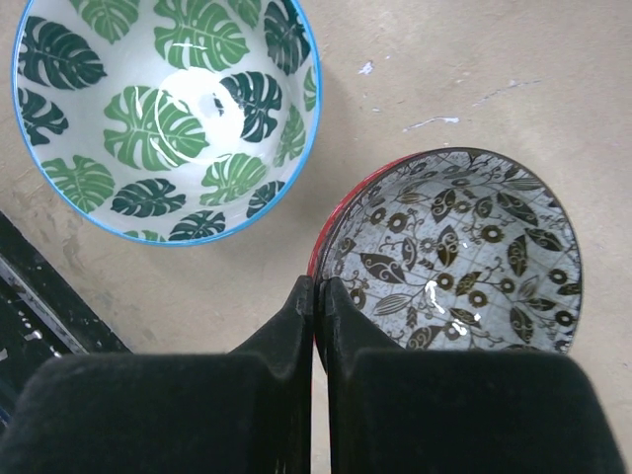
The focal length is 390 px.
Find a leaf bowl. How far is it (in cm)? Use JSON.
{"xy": [168, 114], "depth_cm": 19.5}
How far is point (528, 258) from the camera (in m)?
0.170
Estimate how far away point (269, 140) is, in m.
0.190
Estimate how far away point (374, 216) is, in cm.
16.2
